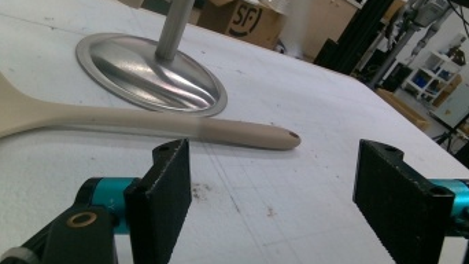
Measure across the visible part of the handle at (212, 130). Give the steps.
True size ~ 20.6 cm
Edges: (54, 112), (299, 140)
Apparent size = sqrt((299 - 54)**2 + (140 - 112)**2) = 247 px
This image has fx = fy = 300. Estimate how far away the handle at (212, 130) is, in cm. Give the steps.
Depth = focal length * true size / apparent size = 300 * 20.6 / 247 = 25.0 cm
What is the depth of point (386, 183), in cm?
8.8
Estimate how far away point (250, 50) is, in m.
0.520
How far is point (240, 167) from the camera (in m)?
0.241
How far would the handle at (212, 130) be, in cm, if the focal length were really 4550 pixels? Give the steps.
Depth = focal length * true size / apparent size = 4550 * 20.6 / 247 = 379.5 cm
